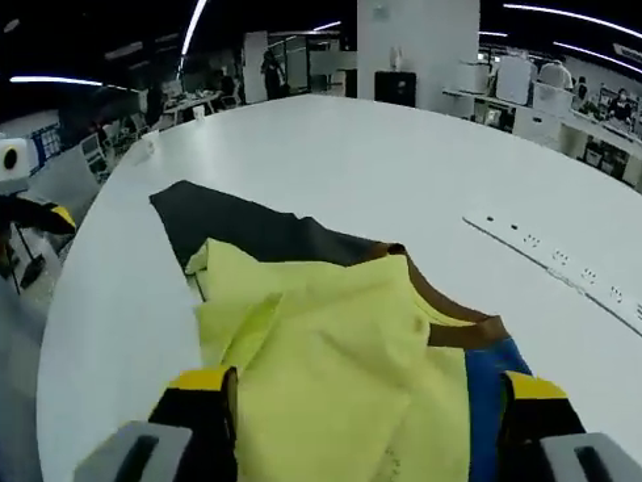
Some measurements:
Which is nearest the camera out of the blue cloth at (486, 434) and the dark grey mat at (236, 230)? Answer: the blue cloth
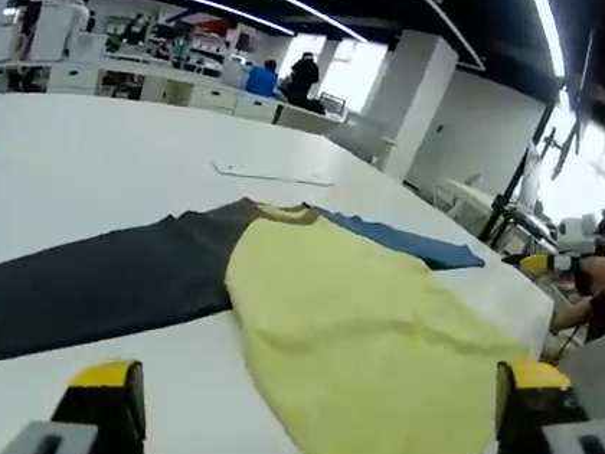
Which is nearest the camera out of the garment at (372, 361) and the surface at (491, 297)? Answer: the garment at (372, 361)
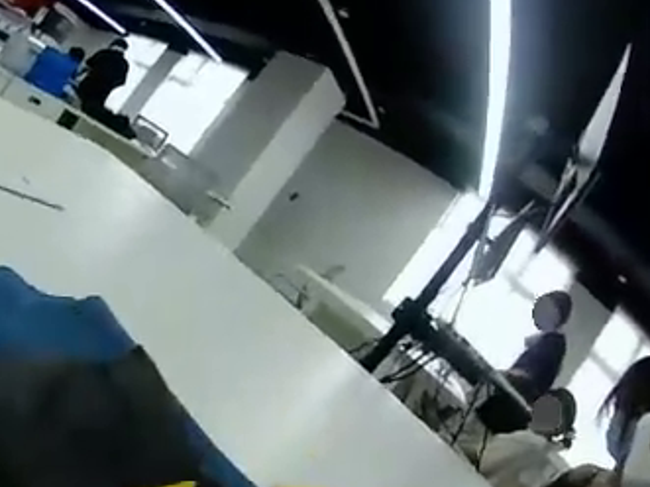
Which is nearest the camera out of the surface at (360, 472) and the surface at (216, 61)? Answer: the surface at (360, 472)
